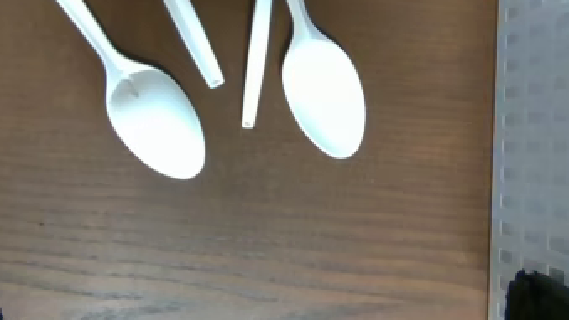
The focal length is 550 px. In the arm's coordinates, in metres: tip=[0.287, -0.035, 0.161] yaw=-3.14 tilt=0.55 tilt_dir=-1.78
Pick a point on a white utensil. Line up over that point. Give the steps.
White utensil: at (150, 109)
Where the gripper would land: (197, 208)
Gap right in the picture ≈ -0.024 m
Gap up in the picture ≈ 0.047 m
Picture right, in the arm's axes = (cos(yaw), sin(yaw)) = (cos(-3.14), sin(-3.14)) = (-1.000, -0.002)
Picture up, in the arm's axes = (-sin(yaw), cos(yaw)) = (0.002, -1.000)
Move = gap right · picture right + gap up · picture up = -0.024 · (-1.000, -0.002) + 0.047 · (0.002, -1.000) = (0.024, -0.047) m
Goal = tip + move = (0.287, -0.035) + (0.024, -0.047) = (0.311, -0.082) m
Length of the move = √(0.024² + (-0.047)²) = 0.053 m
Lined up already (within 0.02 m)? 0.053 ≥ 0.02, so no
